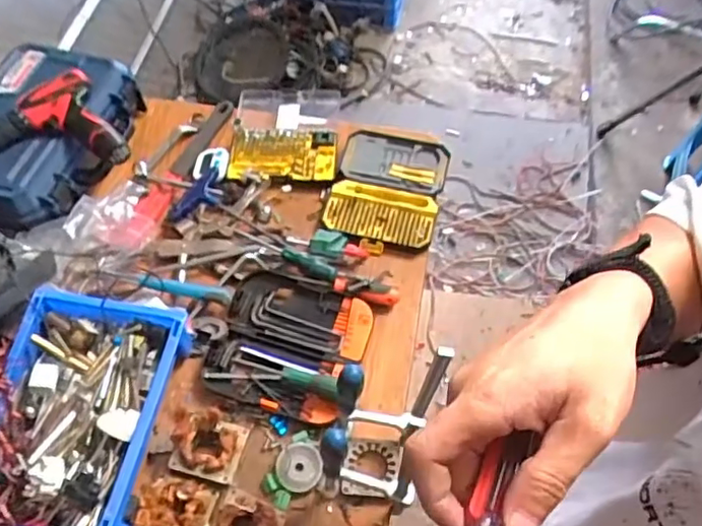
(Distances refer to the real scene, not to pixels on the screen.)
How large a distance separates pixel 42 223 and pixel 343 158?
0.519 m

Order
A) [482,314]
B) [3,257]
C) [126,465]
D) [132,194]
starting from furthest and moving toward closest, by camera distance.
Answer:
[482,314]
[132,194]
[3,257]
[126,465]

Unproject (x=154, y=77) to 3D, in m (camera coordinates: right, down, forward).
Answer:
(-0.735, -0.696, 2.314)

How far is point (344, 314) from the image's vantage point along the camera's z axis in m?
0.935

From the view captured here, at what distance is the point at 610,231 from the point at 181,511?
171.9cm

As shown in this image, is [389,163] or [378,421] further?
[389,163]

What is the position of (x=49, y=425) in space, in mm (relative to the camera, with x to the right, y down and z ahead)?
(-377, 204, 769)

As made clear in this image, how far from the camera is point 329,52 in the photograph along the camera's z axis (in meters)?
2.603

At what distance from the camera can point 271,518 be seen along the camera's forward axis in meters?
0.756

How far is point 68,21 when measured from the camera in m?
2.064

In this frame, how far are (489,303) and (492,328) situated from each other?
0.110 metres

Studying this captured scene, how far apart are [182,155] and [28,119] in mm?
267

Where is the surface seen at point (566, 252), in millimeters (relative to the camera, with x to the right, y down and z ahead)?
(707, -35, 1998)

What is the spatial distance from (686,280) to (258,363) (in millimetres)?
623

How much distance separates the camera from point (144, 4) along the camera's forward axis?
2329 millimetres

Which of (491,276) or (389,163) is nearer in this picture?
(389,163)

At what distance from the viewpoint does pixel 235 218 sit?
105.3 cm

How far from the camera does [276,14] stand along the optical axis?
99.16 inches

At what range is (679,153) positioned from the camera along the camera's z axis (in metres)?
2.073

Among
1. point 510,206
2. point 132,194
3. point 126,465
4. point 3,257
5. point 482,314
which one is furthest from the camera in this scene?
point 510,206

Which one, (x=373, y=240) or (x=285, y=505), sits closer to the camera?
(x=285, y=505)

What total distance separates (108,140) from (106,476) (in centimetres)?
54.4

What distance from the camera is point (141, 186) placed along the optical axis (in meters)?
1.051
